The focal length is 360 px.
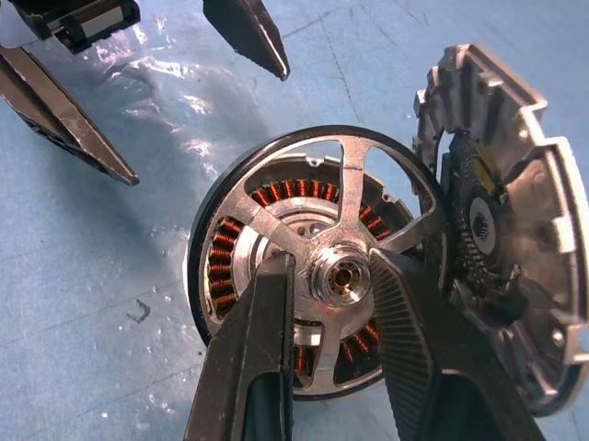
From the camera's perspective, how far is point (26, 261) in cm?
15.7

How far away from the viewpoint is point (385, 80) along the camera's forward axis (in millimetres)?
236

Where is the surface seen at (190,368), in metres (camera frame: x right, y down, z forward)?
(-0.041, 0.060, 0.147)

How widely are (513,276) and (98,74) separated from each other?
0.227 metres

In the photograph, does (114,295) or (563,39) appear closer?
(114,295)

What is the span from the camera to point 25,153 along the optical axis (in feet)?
0.588

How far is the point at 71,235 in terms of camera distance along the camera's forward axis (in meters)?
0.164

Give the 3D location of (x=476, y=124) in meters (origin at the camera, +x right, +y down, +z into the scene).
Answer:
(0.046, -0.024, 0.089)

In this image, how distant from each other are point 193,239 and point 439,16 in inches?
10.85

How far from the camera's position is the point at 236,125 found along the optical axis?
205 millimetres

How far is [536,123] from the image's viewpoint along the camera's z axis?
0.073 m

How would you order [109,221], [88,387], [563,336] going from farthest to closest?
[109,221] → [88,387] → [563,336]

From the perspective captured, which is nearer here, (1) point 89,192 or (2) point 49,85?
(2) point 49,85

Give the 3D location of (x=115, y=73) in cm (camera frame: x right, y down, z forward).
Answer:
(-10.2, -8.6, 21.0)

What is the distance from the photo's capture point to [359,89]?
0.229 metres

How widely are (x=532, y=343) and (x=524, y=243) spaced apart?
21mm

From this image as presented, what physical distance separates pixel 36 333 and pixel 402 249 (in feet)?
0.479

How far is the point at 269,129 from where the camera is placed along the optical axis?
20.7 cm

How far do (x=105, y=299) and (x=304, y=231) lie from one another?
0.098 meters

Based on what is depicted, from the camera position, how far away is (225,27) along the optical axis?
0.163 meters

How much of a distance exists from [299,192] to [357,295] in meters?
0.037

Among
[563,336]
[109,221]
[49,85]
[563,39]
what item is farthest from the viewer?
[563,39]

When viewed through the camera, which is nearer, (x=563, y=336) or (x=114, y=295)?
(x=563, y=336)
